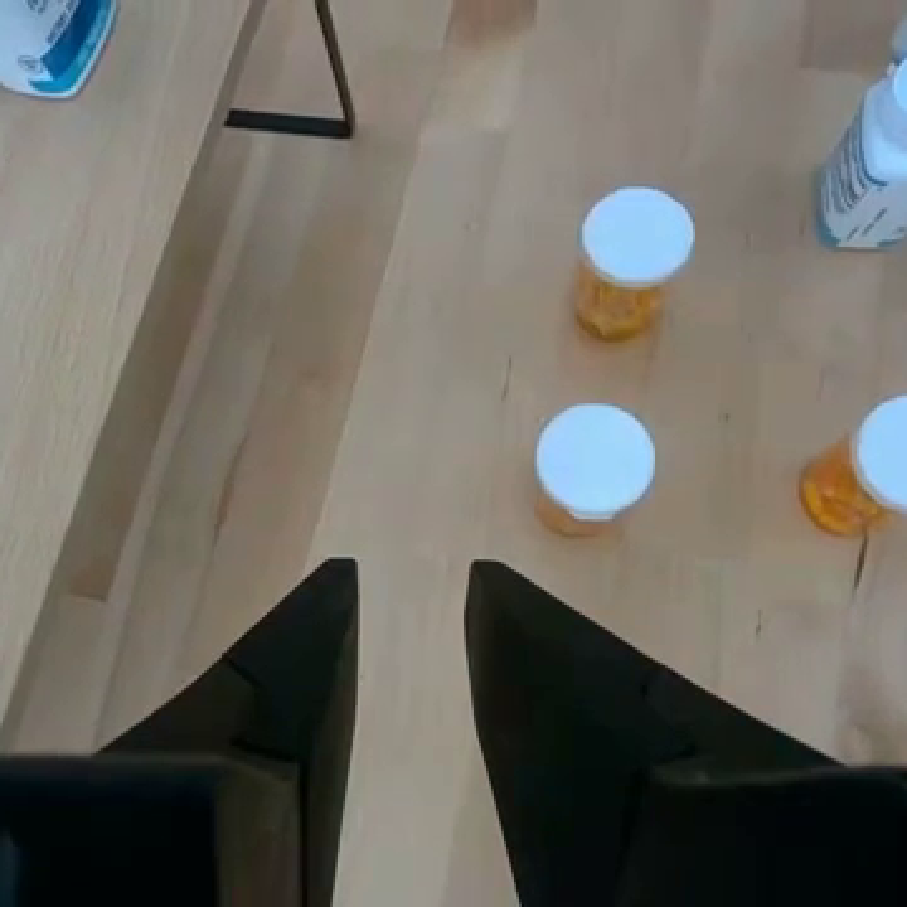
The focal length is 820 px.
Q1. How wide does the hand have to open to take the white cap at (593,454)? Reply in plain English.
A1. Something like 0.044 meters.

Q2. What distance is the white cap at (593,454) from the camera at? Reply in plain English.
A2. Approximately 0.321 meters.

